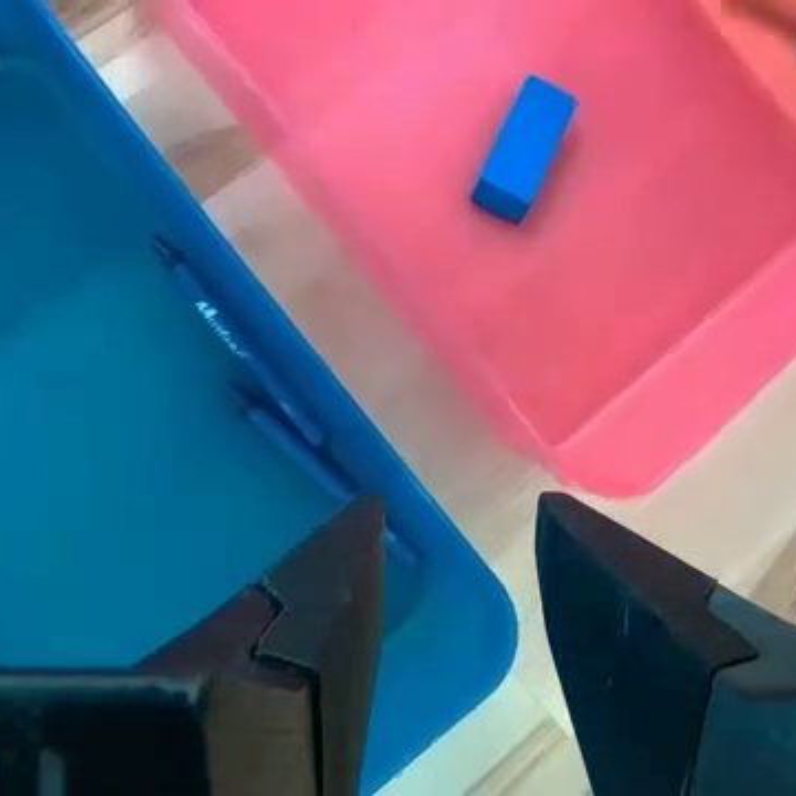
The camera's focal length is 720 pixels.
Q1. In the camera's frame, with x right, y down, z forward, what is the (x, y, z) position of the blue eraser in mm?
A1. (43, -95, 249)

